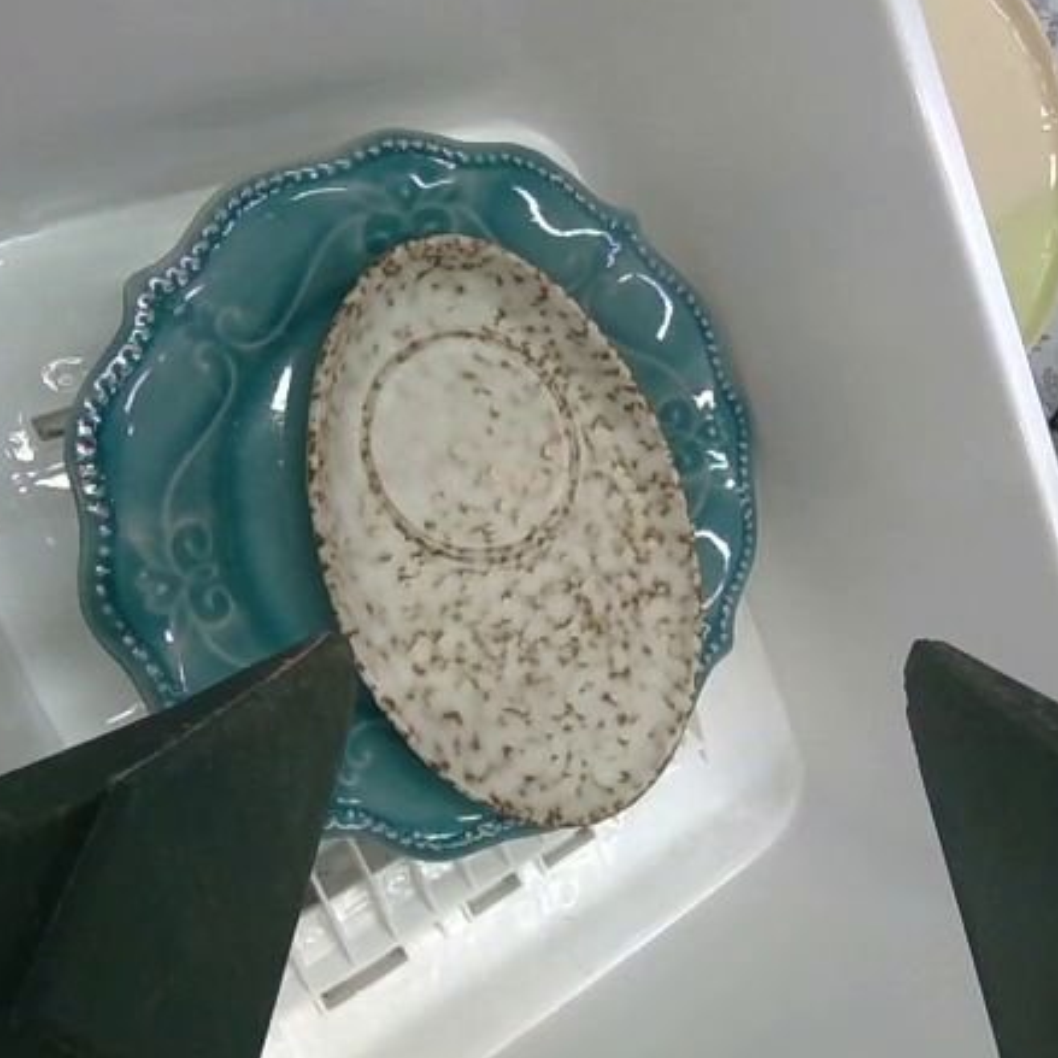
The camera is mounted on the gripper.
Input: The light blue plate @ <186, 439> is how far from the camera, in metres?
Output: Its depth is about 0.237 metres.
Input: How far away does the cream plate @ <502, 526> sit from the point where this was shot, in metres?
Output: 0.275 metres from the camera.
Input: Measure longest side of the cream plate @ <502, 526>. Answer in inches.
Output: It's about 6.8 inches long.
